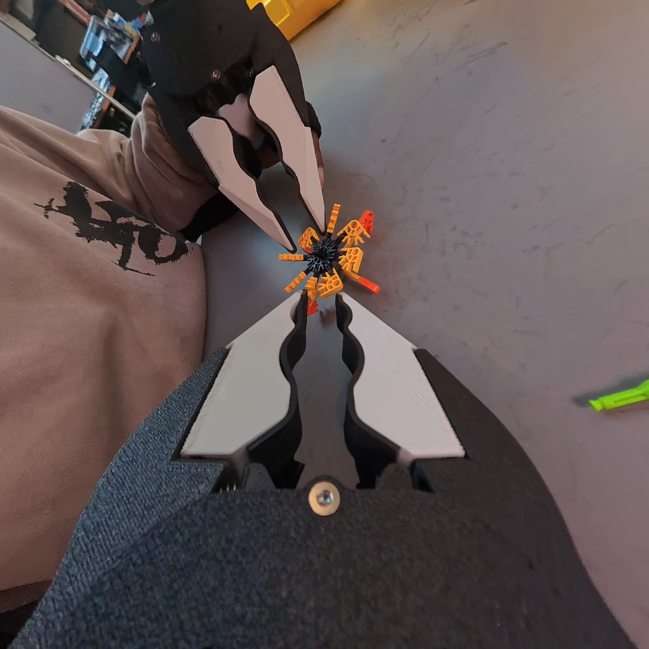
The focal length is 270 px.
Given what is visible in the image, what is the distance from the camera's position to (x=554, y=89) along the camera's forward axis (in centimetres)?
13.6

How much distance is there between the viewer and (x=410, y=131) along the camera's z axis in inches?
7.47

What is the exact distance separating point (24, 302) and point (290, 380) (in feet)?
0.82

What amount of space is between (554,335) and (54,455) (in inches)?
12.14

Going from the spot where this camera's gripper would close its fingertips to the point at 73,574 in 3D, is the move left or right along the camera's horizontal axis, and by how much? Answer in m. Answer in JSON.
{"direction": "left", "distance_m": 0.042}

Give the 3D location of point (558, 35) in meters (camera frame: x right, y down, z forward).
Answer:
(0.122, -0.151, 0.143)

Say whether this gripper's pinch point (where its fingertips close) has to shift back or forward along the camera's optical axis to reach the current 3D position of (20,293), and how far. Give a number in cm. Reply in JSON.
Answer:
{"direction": "forward", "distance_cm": 5.4}

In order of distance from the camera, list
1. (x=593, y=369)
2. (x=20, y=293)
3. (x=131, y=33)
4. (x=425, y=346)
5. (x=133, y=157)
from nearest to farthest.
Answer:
(x=593, y=369) < (x=425, y=346) < (x=20, y=293) < (x=133, y=157) < (x=131, y=33)

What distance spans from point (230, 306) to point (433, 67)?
25.1 centimetres

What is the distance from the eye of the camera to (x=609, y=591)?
8.2 centimetres

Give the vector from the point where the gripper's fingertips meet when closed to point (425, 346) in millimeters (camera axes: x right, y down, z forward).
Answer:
(51, 26, -14)

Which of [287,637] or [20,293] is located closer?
[287,637]

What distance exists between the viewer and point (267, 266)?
9.94 inches

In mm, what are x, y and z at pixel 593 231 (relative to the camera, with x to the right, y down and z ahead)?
(108, -37, 109)

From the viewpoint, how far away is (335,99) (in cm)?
26.3

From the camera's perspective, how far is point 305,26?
1.159 feet

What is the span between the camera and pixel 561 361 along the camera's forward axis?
104 mm

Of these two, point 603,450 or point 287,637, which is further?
point 603,450

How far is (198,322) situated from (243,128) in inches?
7.07

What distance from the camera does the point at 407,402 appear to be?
76 mm

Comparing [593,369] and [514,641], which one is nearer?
[514,641]

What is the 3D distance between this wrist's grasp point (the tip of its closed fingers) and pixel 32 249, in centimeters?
25.2

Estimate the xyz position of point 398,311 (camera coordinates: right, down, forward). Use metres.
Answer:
(0.042, -0.007, 0.154)

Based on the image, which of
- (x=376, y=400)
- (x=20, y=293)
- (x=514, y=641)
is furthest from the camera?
(x=20, y=293)

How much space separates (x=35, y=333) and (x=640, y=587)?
33.9 centimetres

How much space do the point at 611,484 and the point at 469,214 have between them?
0.12m

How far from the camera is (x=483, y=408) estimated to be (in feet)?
0.24
